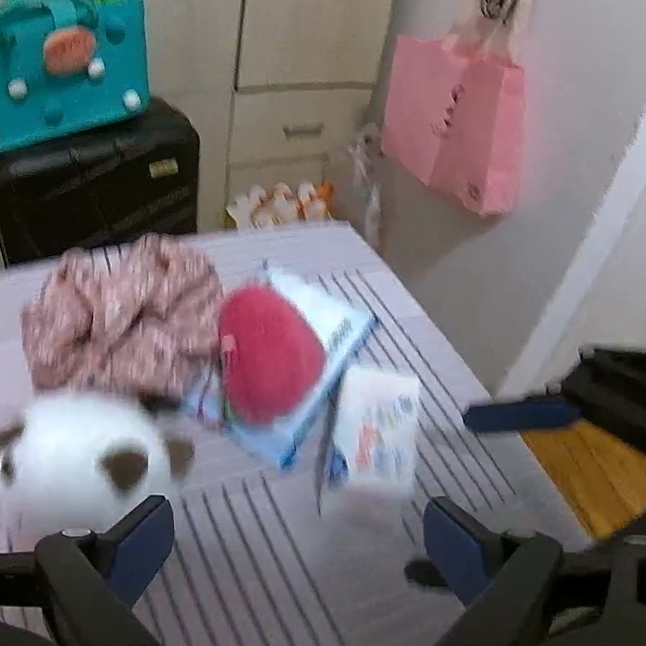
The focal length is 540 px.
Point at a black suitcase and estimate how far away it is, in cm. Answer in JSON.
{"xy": [101, 187], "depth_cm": 74.7}
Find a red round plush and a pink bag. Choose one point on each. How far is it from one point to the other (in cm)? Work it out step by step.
Red round plush: pixel (270, 350), depth ~ 24.1 cm
Pink bag: pixel (453, 112), depth ~ 80.0 cm
Difference in the image plane ~ 52.2 cm
Depth difference = 80.0 - 24.1 = 55.9 cm
Total distance = sqrt(difference in the image plane**2 + depth difference**2) = sqrt(52.2**2 + 55.9**2) = 76.5 cm
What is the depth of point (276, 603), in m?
0.215
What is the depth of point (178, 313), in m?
0.238
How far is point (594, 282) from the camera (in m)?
0.793
